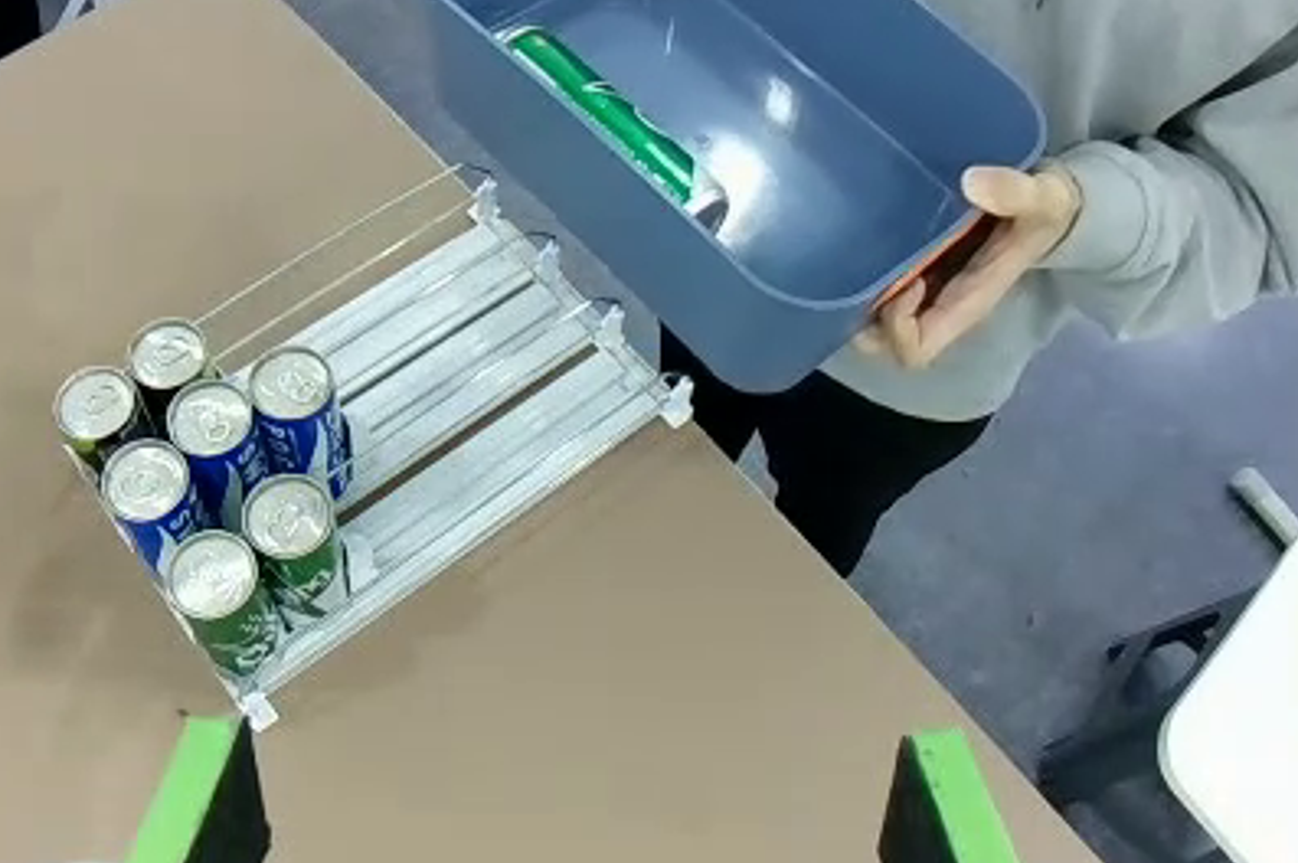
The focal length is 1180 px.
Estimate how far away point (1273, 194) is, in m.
0.58
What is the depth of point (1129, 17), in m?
0.55
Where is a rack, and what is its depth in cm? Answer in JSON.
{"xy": [485, 377], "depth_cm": 85.3}
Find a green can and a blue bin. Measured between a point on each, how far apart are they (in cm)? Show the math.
Green can: at (217, 593), depth ≈ 62.1 cm
Blue bin: at (822, 93), depth ≈ 67.8 cm
Offset in the image plane ≈ 45.1 cm
Depth offset = 67.8 − 62.1 = 5.7 cm
Straight-line distance = √(offset in the image plane² + depth offset²) = √(45.1² + 5.7²) = 45.5 cm
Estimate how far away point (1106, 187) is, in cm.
55.3
